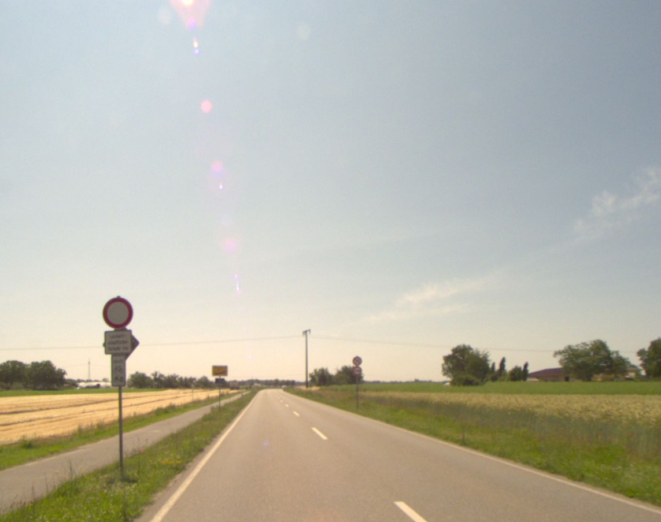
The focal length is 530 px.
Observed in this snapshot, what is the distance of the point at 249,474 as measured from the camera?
9.07 m

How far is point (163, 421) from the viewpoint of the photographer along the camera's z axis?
94.2ft

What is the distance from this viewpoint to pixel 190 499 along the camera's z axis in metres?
7.02

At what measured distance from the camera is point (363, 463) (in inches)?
413

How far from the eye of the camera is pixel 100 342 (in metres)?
9.26

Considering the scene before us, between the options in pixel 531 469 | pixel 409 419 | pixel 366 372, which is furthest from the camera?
pixel 366 372

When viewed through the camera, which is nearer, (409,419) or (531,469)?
(531,469)

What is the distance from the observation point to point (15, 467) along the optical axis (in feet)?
38.1

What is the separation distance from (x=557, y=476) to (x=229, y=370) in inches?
964

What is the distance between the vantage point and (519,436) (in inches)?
575

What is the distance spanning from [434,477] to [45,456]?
11.1 m

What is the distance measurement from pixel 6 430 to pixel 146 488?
92.0 ft

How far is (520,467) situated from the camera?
34.1ft

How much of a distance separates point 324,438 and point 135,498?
904cm

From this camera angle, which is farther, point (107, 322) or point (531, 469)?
point (531, 469)

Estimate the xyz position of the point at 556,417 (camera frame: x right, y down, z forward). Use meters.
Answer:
(5.81, 4.09, 14.15)

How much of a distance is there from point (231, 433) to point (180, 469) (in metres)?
8.33

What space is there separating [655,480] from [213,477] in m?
7.25

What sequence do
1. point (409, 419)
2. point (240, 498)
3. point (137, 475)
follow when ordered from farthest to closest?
point (409, 419) > point (137, 475) > point (240, 498)

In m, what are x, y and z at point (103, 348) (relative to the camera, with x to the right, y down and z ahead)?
(-4.26, 1.53, 9.28)

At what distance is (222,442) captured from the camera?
1427 centimetres

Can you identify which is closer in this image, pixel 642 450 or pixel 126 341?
pixel 126 341

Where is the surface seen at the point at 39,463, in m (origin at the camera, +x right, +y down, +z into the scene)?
(-7.94, 5.30, 12.62)
